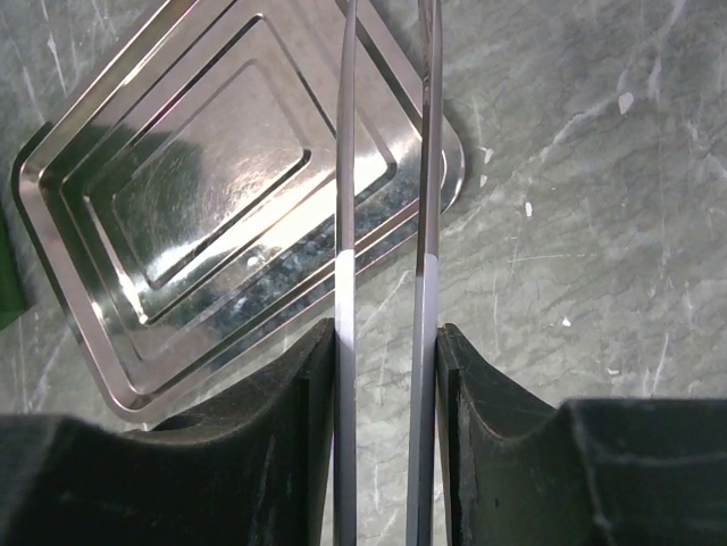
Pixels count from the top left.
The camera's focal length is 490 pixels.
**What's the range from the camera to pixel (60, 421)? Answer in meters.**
0.039 meters.

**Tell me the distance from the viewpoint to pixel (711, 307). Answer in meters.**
0.236 meters.

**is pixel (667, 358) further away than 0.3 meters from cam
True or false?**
False.

